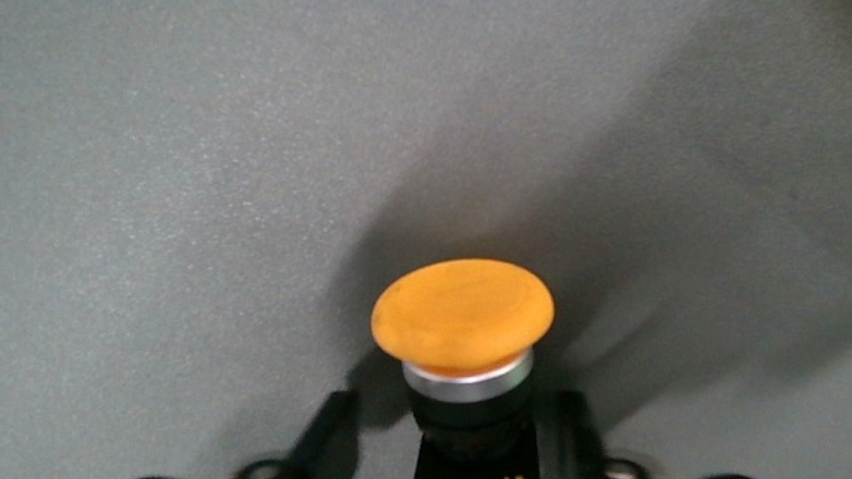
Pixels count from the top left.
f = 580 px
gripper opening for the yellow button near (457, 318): 39 mm
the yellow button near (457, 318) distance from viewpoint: 119 mm
